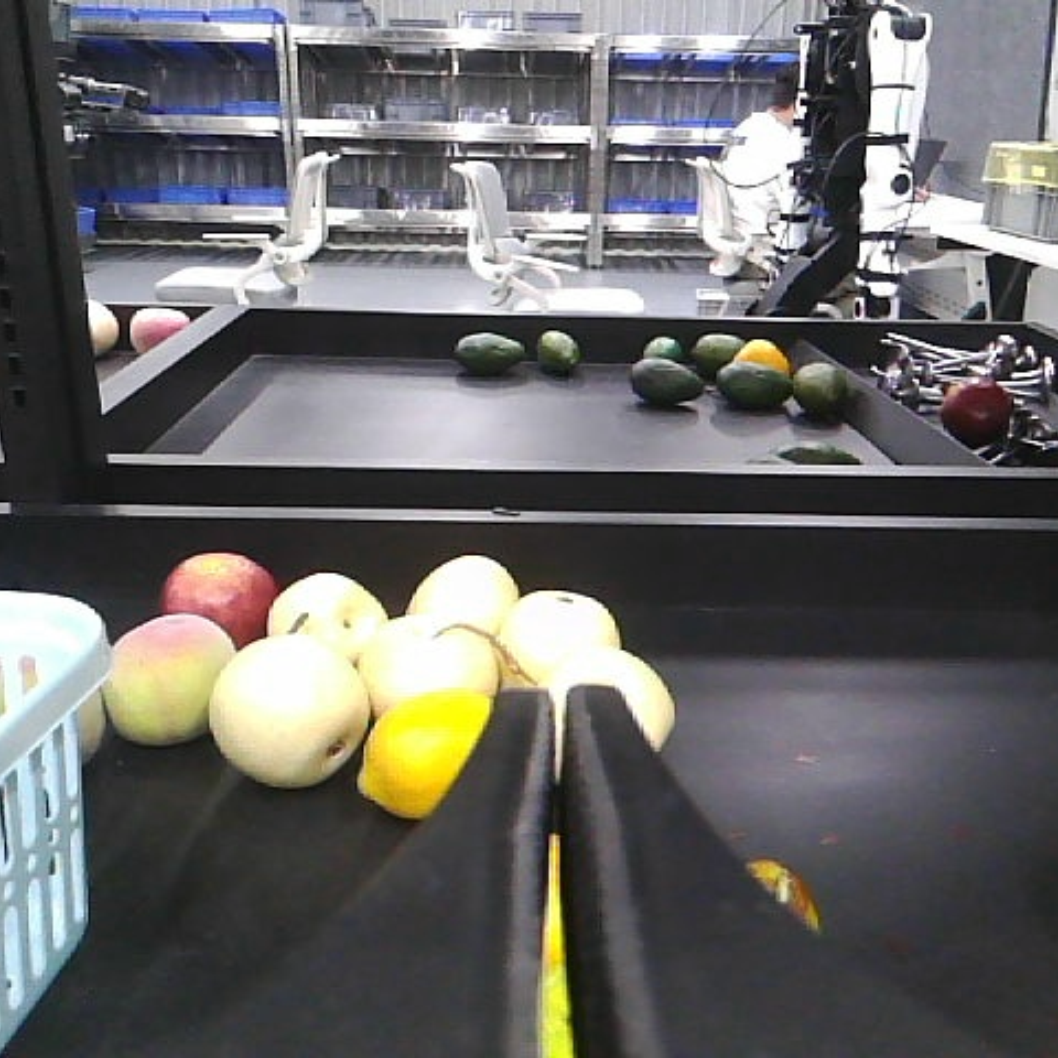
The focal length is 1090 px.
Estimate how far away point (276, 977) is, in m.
0.066
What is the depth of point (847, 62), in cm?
232.0
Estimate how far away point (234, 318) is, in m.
1.501
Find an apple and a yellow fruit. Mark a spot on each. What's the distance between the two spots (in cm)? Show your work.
Apple: at (166, 662), depth: about 63.3 cm
Yellow fruit: at (419, 743), depth: about 56.2 cm
Gap in the image plane: about 15.8 cm
Depth gap = 63.3 - 56.2 = 7.1 cm
Total distance = sqrt(gap in the image plane^2 + depth gap^2) = sqrt(15.8^2 + 7.1^2) = 17.3 cm
